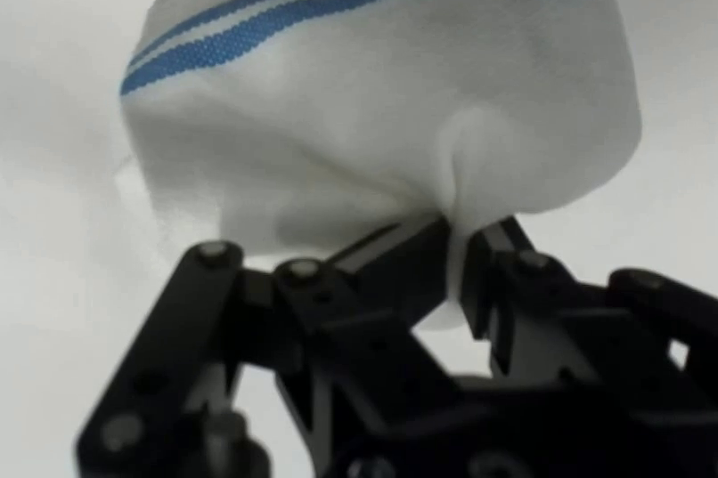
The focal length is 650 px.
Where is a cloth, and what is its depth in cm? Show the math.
Position in the image: (381, 69)
Endpoints: (128, 68), (616, 8)
Apparent size = √((616 − 128)² + (68 − 8)²) = 492 px
Actual size ≈ 12.5 cm
Depth = focal length × actual size / apparent size = 650 × 12.5 / 492 = 16.5 cm
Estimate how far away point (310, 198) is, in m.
0.163
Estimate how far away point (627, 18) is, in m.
0.339
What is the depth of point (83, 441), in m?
0.082
